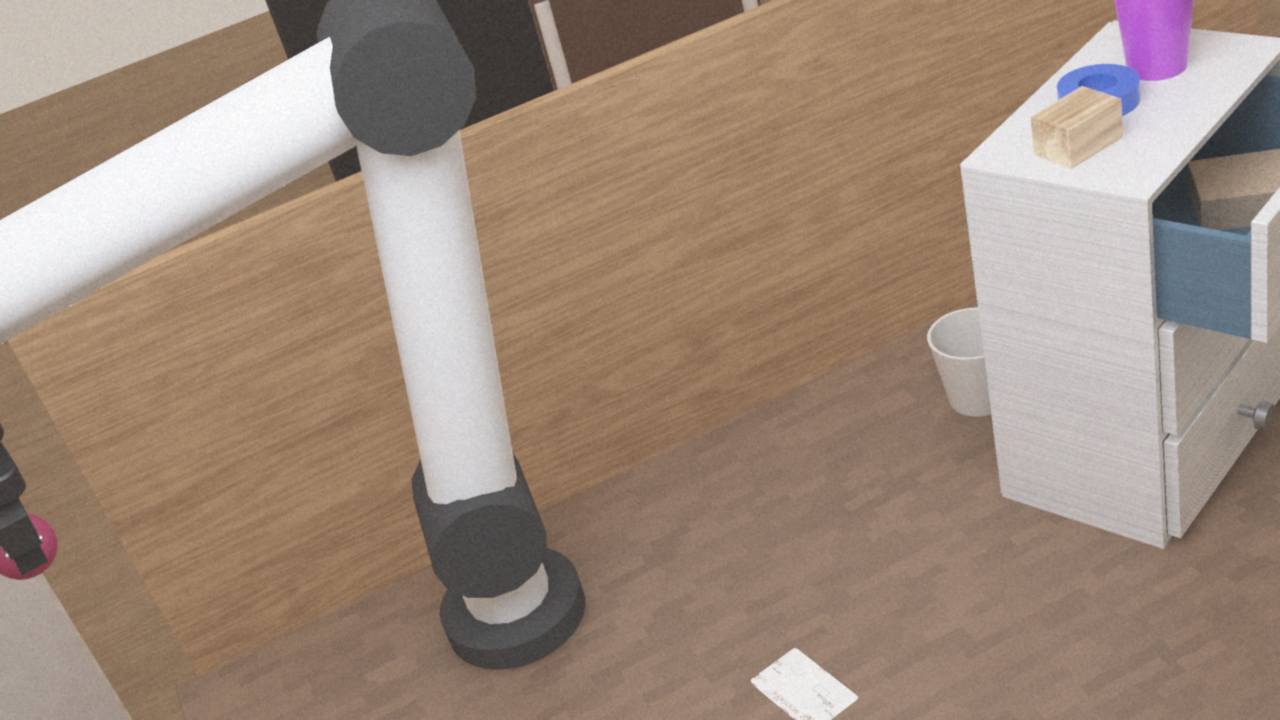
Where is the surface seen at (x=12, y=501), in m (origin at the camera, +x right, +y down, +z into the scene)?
(-0.501, 0.113, 1.245)

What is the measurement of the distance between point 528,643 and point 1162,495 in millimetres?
586

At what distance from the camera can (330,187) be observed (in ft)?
5.521

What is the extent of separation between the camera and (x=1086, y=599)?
1.375 m

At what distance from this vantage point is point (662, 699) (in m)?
1.394

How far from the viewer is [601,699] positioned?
1410 millimetres

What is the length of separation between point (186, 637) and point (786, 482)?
764 millimetres

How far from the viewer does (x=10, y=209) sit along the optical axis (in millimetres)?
4684

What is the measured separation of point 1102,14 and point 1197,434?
2.708 ft

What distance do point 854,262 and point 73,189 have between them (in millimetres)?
1106

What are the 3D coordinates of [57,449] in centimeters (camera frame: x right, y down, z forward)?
(-132.3, 20.3, 354.0)

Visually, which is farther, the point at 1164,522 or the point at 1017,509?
the point at 1017,509

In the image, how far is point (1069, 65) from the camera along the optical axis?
4.573 ft

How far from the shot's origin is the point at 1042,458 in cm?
143.7

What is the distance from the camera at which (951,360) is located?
156.1 centimetres

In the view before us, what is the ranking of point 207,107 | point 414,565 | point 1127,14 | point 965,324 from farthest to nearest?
point 414,565, point 965,324, point 1127,14, point 207,107
